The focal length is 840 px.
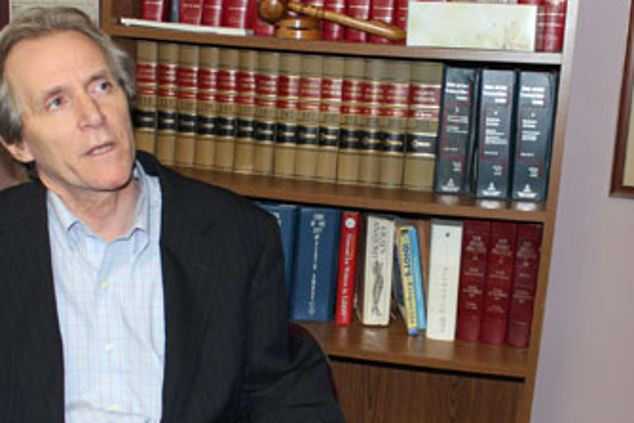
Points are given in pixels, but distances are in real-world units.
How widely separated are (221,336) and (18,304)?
33 centimetres

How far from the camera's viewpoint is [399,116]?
6.33ft

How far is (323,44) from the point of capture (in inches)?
72.0

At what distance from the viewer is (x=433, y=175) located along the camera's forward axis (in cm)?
194

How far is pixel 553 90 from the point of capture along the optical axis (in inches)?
72.0

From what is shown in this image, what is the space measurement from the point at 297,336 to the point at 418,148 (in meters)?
0.62

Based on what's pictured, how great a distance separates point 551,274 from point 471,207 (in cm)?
55

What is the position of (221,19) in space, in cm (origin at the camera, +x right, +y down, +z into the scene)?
(-22, -45, 196)

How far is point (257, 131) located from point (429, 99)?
1.37ft

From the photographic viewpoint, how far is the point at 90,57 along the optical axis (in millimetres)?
1386

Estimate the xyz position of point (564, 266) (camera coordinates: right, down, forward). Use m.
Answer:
(0.66, 0.15, 2.22)

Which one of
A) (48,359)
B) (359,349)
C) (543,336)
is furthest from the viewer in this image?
(543,336)

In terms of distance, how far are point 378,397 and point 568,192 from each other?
751mm

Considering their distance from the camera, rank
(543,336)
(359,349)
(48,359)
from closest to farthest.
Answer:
(48,359) → (359,349) → (543,336)

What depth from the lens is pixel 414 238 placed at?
6.50 feet

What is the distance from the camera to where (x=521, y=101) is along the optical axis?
6.03 feet

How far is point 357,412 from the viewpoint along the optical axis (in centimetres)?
231

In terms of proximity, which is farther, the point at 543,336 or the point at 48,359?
the point at 543,336

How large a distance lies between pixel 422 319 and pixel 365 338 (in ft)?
0.50

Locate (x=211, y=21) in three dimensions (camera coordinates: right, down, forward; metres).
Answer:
(-0.25, -0.45, 1.97)

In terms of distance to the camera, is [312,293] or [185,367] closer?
[185,367]

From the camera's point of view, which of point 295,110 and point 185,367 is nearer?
point 185,367

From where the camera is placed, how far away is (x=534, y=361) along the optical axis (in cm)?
182
